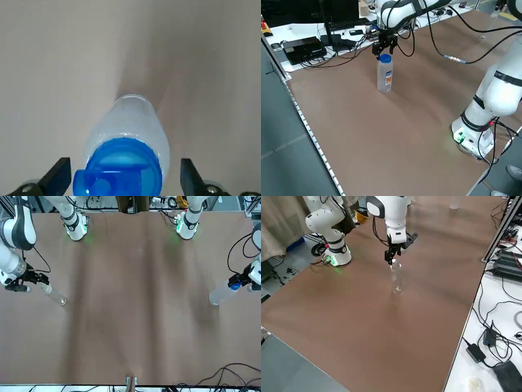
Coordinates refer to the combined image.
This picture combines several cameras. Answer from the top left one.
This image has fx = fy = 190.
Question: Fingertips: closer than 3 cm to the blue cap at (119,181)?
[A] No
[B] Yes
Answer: B

